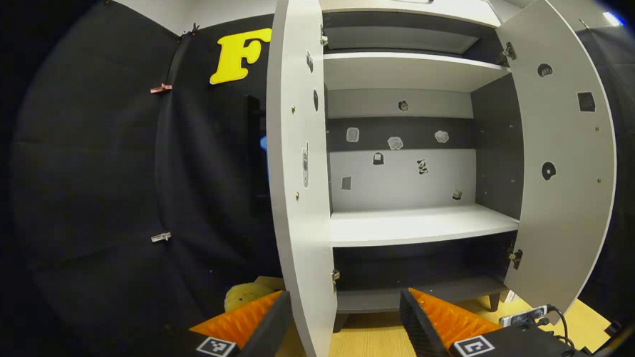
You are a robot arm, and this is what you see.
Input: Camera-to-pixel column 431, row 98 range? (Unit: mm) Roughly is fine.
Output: 629 mm.
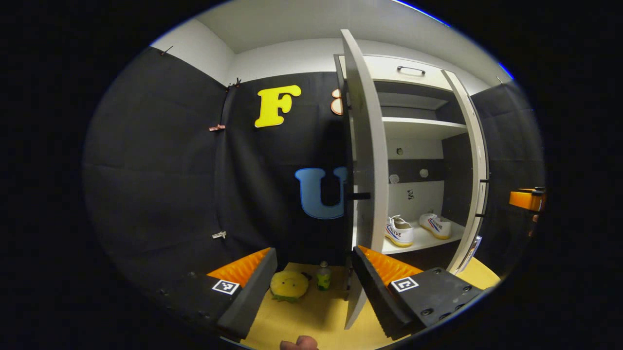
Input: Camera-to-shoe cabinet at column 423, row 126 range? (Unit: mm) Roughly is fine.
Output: 419 mm.
